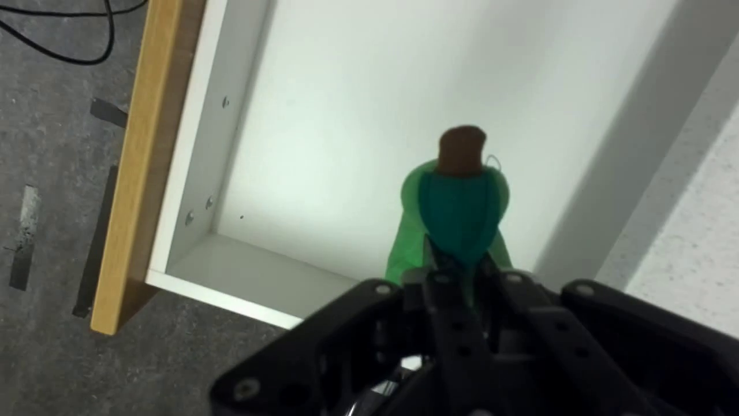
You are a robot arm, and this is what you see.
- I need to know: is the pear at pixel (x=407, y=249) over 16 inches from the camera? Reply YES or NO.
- NO
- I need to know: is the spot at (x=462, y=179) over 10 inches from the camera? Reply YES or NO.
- NO
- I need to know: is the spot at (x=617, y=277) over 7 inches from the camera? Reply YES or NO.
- YES
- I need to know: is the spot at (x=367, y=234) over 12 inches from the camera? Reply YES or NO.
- YES
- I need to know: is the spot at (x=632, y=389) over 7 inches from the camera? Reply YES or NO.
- NO
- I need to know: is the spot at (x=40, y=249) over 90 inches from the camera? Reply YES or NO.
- NO
